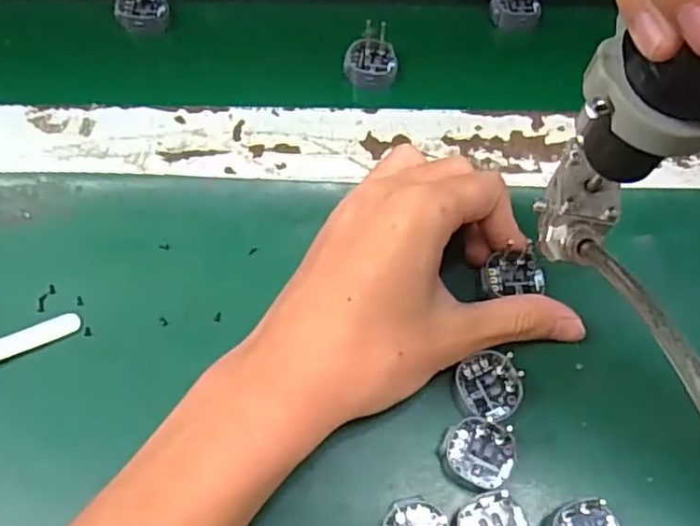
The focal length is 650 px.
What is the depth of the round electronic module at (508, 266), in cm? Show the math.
Edges: (480, 276), (544, 276)
Real span ≈ 2.9 cm
Span in pixels = 544 − 480 = 64 px
Distance from the camera = focal length × real span ÷ span in pixels = 650 × 2.9 ÷ 64 = 29.5 cm
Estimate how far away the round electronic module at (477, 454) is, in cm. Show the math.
Edges: (438, 454), (516, 454)
Real span ≈ 3.0 cm
Span in pixels = 516 − 438 = 78 px
Distance from the camera = focal length × real span ÷ span in pixels = 650 × 3.0 ÷ 78 = 25.0 cm
